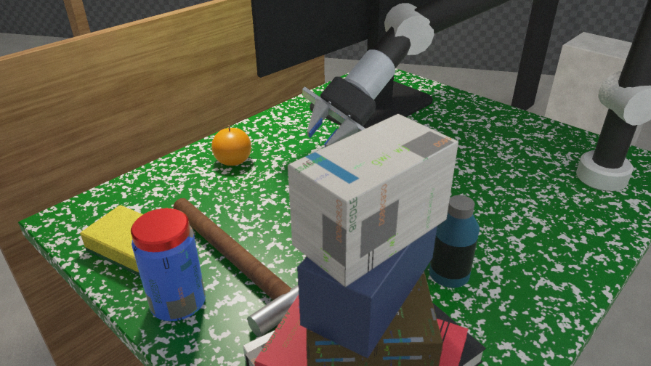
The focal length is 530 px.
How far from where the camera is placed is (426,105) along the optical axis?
1.08m

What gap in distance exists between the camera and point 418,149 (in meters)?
0.40

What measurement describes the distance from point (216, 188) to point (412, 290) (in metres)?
0.46

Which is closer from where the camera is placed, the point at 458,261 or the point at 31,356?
the point at 458,261

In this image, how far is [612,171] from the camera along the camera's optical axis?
0.82m

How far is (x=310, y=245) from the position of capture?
1.335 feet

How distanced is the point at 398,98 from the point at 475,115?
6.27 inches

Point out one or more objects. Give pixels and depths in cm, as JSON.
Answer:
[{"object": "monitor", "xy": [326, 33], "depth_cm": 91.2}, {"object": "bottle", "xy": [455, 244], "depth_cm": 62.9}, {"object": "jar", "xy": [168, 263], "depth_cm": 57.2}, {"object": "hammer", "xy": [246, 267], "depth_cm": 67.2}]

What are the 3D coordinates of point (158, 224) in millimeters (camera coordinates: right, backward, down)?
(-183, -581, 45)

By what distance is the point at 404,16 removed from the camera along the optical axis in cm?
76.5

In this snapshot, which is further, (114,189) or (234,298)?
(114,189)

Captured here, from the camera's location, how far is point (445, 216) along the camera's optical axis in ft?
1.49

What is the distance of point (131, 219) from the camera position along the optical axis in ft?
2.41

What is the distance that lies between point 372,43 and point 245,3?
1.119 feet

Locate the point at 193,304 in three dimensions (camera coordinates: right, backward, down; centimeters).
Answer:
(-15.5, -62.3, 14.3)

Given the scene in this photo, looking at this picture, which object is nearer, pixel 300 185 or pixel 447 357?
pixel 300 185

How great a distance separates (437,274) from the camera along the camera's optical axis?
2.199 ft

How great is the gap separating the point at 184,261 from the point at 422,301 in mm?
267
